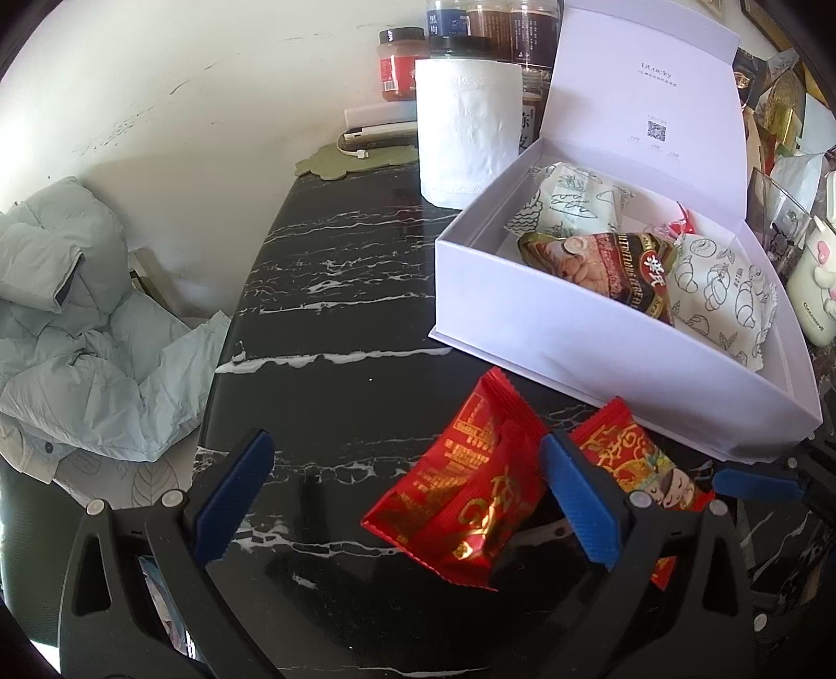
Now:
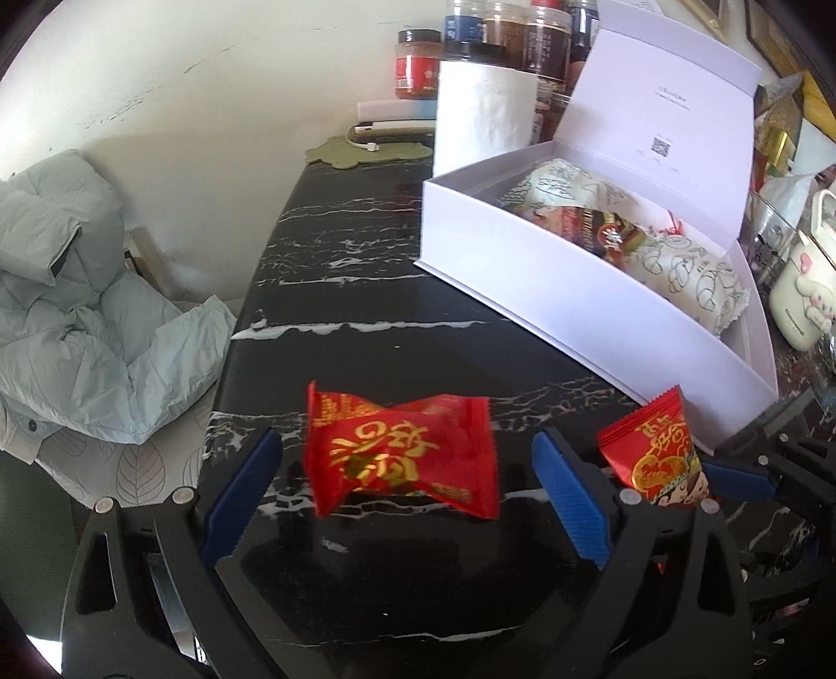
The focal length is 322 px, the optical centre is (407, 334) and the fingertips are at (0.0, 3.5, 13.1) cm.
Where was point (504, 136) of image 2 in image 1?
[490, 134]
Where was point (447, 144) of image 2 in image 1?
[429, 148]
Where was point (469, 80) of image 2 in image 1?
[446, 78]
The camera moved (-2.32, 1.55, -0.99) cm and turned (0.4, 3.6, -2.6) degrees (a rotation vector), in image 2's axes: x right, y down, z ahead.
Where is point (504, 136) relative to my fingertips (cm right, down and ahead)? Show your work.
Same point in image 1: (490, 134)
Lens distortion: too large to triangulate
Depth by eye ≈ 21.8 cm
Right of the camera ≈ 7.9 cm
Down from the camera ≈ -16.3 cm
Offset = (right, down, depth) - fingertips = (7.9, -16.3, 21.8) - (0.0, 3.5, 13.1) = (7.9, -19.8, 8.7) cm
Would the fingertips close on that exact spot? no
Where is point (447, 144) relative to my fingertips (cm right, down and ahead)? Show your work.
Same point in image 1: (429, 148)
Lens distortion: large, but it mostly cancels out here
Without the rotation = (429, 148) rotated by (-0.4, -3.6, 2.6) degrees = (417, 152)
Parallax in x = 417 - 447 = -30 px
Pixels from centre = 417 - 407 = 10 px
Depth = (focal length · move right - pixels from centre · move ahead) / parallax = (322 · (-2.32) - 10 · (-0.99)) / (-30) = (-747.04 - (-9.9)) / (-30) = -737.14 / (-30) = 24.6 cm
Right of the camera ≈ 3.5 cm
Down from the camera ≈ -16.7 cm
Offset = (right, down, depth) - fingertips = (3.5, -16.7, 24.6) - (0.0, 3.5, 13.1) = (3.5, -20.2, 11.5) cm
Would the fingertips close on that exact spot? no
